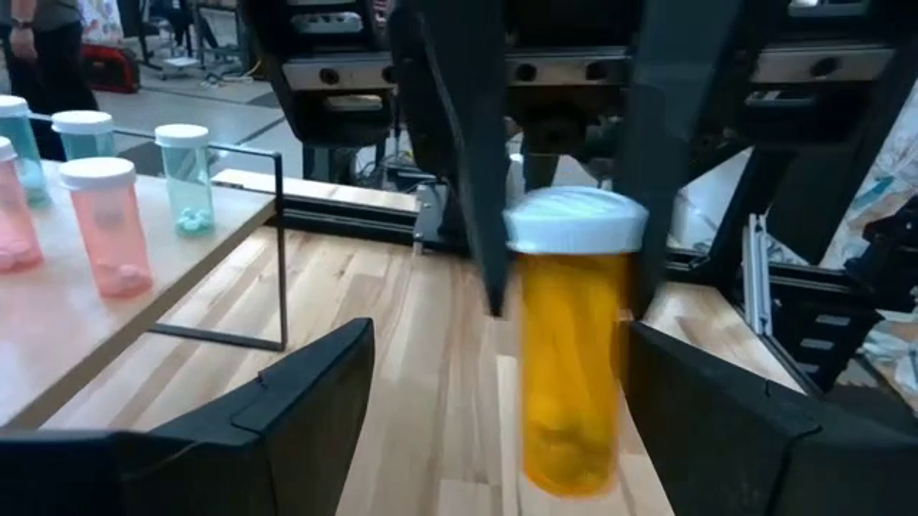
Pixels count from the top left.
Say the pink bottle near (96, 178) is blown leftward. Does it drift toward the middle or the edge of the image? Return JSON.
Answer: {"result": "the edge"}
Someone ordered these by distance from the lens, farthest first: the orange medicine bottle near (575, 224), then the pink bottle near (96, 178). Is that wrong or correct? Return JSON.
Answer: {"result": "wrong"}
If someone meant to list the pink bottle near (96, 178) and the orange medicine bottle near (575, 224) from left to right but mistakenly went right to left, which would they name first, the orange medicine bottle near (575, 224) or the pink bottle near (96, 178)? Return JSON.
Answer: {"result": "the orange medicine bottle"}
